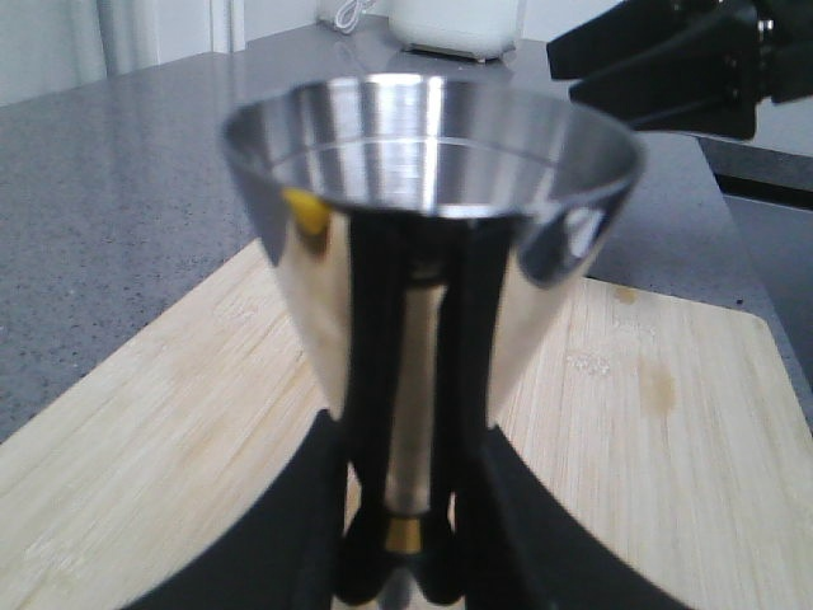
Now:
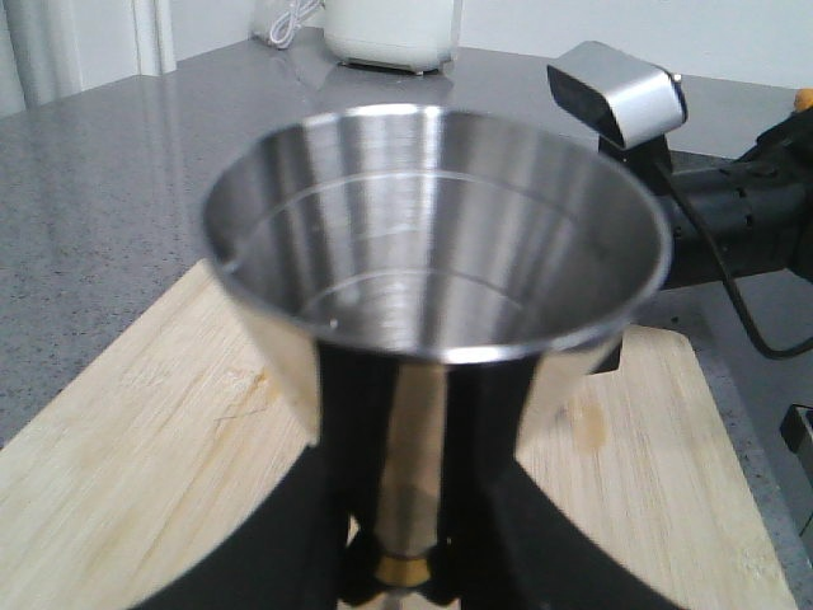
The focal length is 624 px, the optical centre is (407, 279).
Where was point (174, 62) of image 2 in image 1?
[244, 42]
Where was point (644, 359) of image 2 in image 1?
[712, 332]
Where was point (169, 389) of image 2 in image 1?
[252, 324]
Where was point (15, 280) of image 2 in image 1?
[103, 225]
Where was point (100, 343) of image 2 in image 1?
[183, 285]
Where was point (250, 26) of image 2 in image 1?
[317, 11]
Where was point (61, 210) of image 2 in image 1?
[143, 167]
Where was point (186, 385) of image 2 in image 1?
[267, 322]
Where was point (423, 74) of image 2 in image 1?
[485, 62]
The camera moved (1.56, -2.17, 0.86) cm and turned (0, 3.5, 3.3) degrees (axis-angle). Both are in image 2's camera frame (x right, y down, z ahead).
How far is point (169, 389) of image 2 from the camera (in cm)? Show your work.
Match in image 1: (252, 324)
Lens distortion: small
Corrected for the turn = (252, 324) rotated by (0, -3.5, -3.3) degrees = (214, 335)
Shift in y = 335 − 389 = -54 px
Pixels from centre = 335 − 279 = 56 px
Depth = (focal length × move down − pixels from centre × move ahead) ÷ shift = (624 × (-2.17) − 56 × 0.86) ÷ (-54) = (-1354.08 − 48.16) ÷ (-54) = -1402.24 ÷ (-54) = 26.0 cm
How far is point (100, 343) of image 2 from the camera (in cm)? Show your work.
Match in image 1: (183, 285)
Lens distortion: small
Corrected for the turn = (183, 285) rotated by (0, -3.5, -3.3) degrees = (140, 299)
Shift in y = 299 − 343 = -44 px
Pixels from centre = 299 − 279 = 20 px
Depth = (focal length × move down − pixels from centre × move ahead) ÷ shift = (624 × (-2.17) − 20 × 0.86) ÷ (-44) = (-1354.08 − 17.2) ÷ (-44) = -1371.28 ÷ (-44) = 31.2 cm
